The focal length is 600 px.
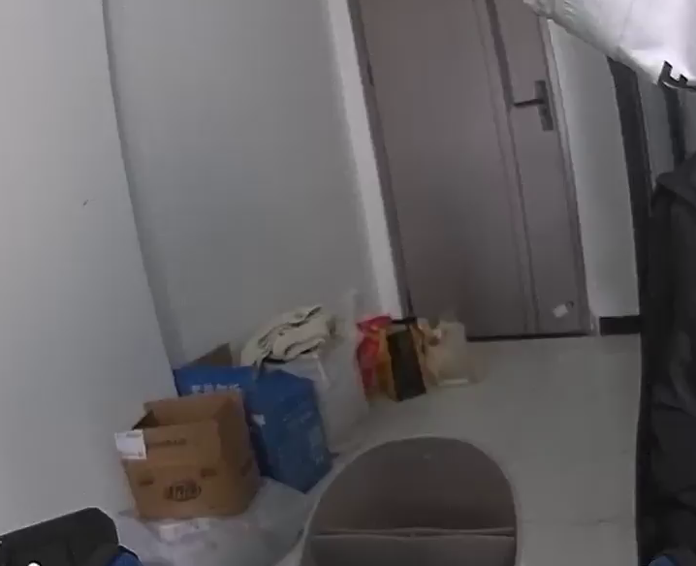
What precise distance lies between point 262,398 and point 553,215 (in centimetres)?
156.8

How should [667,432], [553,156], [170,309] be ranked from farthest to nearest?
[553,156] > [170,309] > [667,432]

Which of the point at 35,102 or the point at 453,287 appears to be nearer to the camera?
the point at 35,102

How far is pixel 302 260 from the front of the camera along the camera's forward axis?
219.6cm

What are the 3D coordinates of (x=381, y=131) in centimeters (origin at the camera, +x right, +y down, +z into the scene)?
(14.2, -69.2, 266.2)

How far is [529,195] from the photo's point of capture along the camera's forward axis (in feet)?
7.979

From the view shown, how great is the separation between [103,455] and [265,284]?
86.2 centimetres

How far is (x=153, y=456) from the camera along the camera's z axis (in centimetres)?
119.3

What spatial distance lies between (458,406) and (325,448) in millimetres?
531

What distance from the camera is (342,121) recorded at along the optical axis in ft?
8.459

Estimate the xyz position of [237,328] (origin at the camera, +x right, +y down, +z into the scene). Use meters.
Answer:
(-0.336, 0.132, 1.803)

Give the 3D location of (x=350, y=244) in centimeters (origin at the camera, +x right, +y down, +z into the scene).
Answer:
(1.0, -16.3, 255.3)

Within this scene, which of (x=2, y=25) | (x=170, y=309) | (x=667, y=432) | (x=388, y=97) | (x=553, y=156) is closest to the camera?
(x=667, y=432)

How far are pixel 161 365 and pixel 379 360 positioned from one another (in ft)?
2.789

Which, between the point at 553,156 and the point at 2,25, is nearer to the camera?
the point at 2,25

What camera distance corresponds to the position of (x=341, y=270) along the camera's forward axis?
244.5cm

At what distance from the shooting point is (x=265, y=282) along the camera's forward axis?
77.09 inches

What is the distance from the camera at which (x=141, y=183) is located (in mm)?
1488

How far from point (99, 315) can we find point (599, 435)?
131.0 centimetres

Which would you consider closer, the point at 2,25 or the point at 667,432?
the point at 667,432

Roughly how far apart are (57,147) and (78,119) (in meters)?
0.099

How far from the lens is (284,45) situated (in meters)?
2.194

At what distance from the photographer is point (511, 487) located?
0.833 ft
